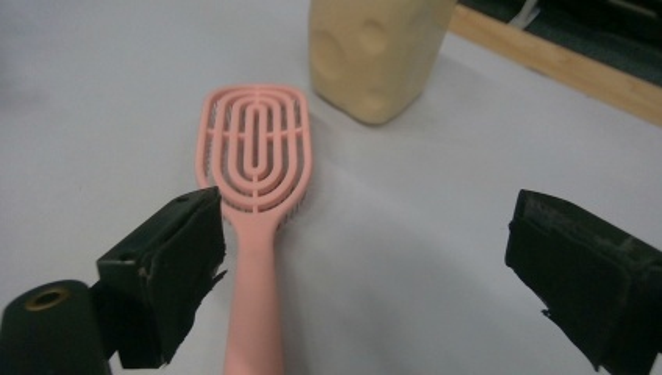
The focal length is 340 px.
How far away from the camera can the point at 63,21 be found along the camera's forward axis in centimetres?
32.8

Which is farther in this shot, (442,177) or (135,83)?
(135,83)

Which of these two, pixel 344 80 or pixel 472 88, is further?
pixel 472 88

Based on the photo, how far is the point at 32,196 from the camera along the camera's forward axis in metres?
0.226

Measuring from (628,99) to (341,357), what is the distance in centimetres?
37.6

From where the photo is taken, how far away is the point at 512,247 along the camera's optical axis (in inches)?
3.47

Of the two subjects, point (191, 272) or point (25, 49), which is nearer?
point (191, 272)

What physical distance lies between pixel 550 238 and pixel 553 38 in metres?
1.735

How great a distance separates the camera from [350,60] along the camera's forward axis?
0.753ft

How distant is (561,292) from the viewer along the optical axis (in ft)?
0.244

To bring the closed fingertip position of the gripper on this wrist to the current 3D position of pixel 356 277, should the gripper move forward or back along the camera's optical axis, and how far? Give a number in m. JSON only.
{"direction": "forward", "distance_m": 0.097}

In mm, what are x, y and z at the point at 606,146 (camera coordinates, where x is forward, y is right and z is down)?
(278, 229, -35)

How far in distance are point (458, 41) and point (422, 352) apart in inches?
11.75

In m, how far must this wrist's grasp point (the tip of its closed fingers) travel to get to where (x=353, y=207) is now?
0.124

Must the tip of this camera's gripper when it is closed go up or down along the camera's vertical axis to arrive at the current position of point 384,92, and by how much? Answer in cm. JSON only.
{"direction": "up", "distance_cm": 7.5}

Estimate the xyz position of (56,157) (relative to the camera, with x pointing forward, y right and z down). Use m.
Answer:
(0.244, -0.198, -0.023)

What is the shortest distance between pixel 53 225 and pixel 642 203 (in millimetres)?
411

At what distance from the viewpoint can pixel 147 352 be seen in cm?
6.5

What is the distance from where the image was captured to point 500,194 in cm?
24.7

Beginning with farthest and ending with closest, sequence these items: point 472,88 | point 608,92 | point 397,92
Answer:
point 608,92 → point 472,88 → point 397,92

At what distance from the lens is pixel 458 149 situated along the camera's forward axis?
10.56 inches

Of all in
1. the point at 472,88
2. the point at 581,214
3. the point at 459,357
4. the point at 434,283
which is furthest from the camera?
the point at 472,88

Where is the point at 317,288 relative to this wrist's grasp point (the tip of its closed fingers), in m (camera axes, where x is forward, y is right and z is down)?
(0.092, -0.016, 0.052)

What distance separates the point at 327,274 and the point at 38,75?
0.298 m

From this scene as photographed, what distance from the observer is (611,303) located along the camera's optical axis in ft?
0.206

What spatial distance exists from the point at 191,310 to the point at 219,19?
0.343 metres

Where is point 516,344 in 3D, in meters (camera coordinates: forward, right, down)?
(0.193, 0.107, 0.090)
